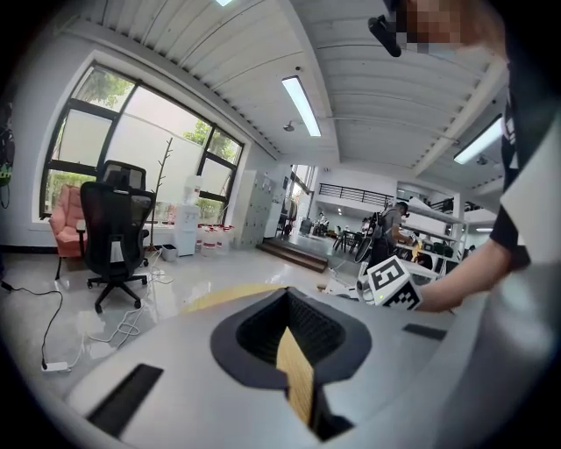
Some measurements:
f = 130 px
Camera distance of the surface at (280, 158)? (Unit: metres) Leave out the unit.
4.02

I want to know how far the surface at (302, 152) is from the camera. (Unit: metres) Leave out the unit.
3.53

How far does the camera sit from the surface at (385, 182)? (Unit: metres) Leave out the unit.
5.48

